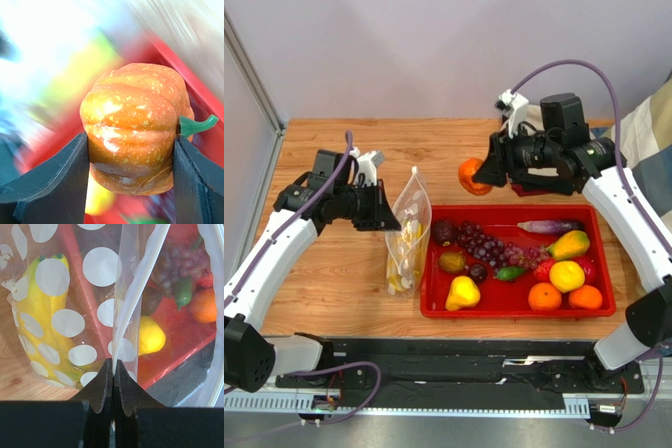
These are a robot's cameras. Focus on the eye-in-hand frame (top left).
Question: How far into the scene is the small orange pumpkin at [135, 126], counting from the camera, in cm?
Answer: 12.1

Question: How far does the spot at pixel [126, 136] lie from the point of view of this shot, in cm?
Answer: 12.3

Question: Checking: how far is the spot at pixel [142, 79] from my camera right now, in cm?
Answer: 14.4

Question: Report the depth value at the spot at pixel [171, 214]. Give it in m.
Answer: 0.356

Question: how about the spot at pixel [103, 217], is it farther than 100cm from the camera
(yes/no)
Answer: No

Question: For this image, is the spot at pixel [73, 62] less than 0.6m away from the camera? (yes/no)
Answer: Yes

